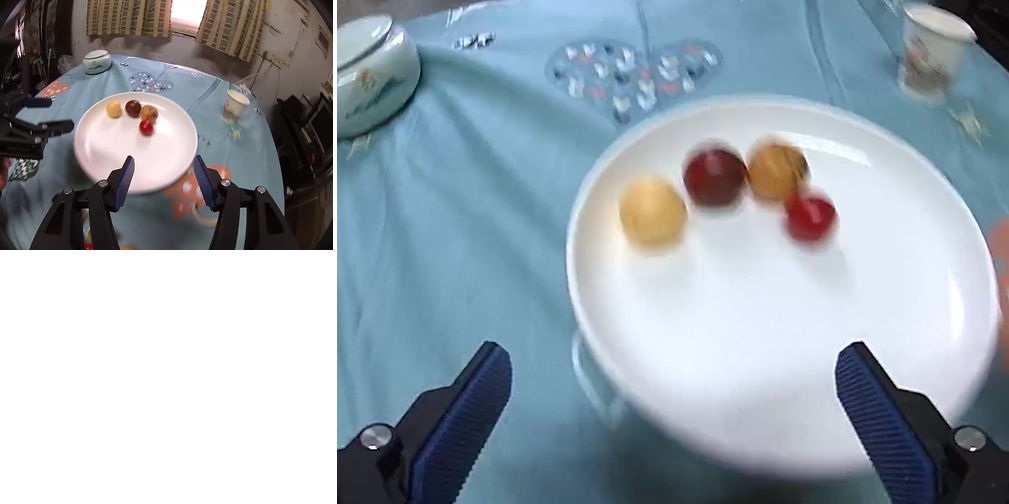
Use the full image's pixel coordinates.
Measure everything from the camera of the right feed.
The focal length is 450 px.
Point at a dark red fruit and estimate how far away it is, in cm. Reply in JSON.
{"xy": [714, 176], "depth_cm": 26.7}
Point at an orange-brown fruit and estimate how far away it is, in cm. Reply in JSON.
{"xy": [775, 170], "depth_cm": 27.1}
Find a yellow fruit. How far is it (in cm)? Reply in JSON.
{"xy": [653, 212], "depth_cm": 25.0}
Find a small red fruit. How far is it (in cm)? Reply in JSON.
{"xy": [811, 216], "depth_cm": 25.6}
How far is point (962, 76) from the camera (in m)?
0.401
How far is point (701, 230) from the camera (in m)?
0.279
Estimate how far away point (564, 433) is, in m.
0.203
